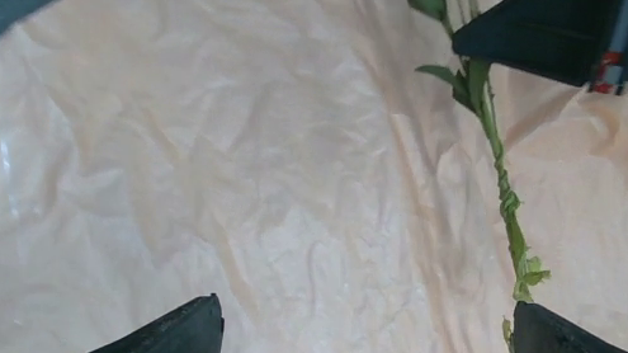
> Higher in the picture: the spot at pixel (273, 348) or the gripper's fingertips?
In the picture, the gripper's fingertips appear higher than the spot at pixel (273, 348).
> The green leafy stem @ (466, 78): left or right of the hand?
Right!
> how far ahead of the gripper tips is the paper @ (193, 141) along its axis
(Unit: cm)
Around 16.2 cm forward.
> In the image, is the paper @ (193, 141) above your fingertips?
Yes.
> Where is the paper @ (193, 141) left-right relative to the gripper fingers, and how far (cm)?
Maybe 10.0 cm to the left.
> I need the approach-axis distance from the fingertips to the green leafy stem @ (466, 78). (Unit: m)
The green leafy stem @ (466, 78) is 0.204 m ahead.
